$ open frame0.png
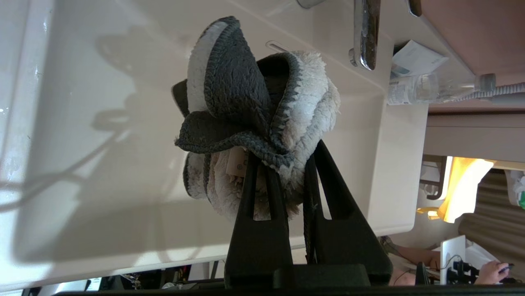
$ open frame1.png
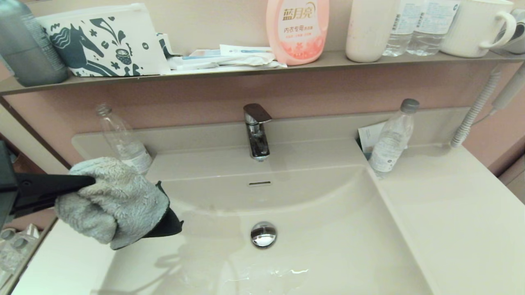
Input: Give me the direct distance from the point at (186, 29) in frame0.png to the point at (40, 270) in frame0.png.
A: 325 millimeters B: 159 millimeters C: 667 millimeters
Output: A: 325 millimeters
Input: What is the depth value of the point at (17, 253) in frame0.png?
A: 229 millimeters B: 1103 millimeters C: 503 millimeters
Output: A: 229 millimeters
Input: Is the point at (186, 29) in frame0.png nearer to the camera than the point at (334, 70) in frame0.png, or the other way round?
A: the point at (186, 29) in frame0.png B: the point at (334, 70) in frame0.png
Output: A: the point at (186, 29) in frame0.png
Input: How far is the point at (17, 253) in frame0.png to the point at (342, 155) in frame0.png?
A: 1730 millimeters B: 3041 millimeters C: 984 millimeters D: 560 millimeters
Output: D: 560 millimeters
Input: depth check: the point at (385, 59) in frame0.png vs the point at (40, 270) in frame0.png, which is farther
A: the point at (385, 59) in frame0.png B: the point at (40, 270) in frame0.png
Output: A: the point at (385, 59) in frame0.png
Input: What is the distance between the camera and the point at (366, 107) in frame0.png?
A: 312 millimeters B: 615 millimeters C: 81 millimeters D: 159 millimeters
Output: B: 615 millimeters
